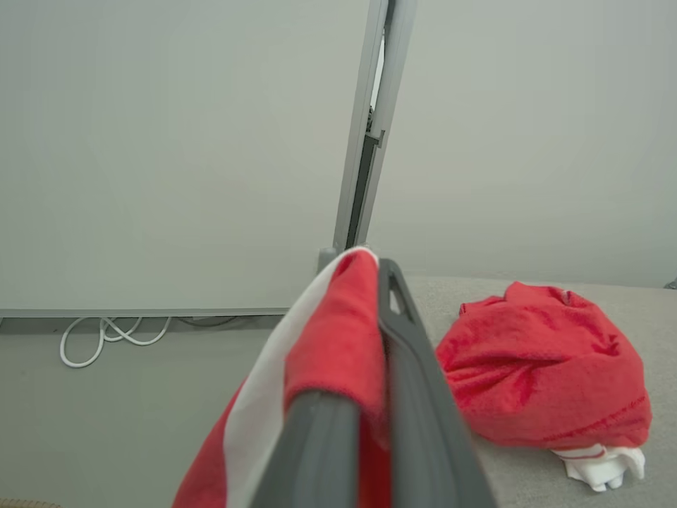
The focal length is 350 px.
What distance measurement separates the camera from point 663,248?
2.951ft

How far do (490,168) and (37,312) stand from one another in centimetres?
95.9

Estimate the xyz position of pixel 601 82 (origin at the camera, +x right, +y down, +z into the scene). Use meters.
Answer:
(0.540, -0.356, 0.635)

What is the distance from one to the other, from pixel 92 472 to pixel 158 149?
51.1 cm

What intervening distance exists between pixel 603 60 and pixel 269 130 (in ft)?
2.199

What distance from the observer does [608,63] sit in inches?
24.28

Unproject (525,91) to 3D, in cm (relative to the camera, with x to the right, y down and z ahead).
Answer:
(36.4, -32.0, 62.9)

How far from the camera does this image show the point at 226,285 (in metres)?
0.754

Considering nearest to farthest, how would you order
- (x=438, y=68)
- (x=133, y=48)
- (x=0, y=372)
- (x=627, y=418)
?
1. (x=627, y=418)
2. (x=133, y=48)
3. (x=438, y=68)
4. (x=0, y=372)

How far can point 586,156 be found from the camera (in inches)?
28.16

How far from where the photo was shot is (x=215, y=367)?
74.0cm

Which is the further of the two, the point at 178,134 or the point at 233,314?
the point at 233,314

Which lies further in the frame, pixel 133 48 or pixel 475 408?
pixel 133 48

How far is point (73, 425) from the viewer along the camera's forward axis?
0.599 m

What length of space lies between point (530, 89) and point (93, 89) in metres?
0.755

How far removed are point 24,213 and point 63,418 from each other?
35.1 centimetres

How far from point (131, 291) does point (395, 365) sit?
30.83 inches

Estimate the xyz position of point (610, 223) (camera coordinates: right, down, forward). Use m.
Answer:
(0.718, -0.081, 0.824)

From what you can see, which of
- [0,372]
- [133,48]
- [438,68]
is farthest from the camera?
[0,372]

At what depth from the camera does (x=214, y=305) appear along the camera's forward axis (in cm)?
77.5

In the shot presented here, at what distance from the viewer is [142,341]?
77.4cm

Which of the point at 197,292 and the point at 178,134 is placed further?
the point at 197,292

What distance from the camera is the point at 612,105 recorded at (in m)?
0.662
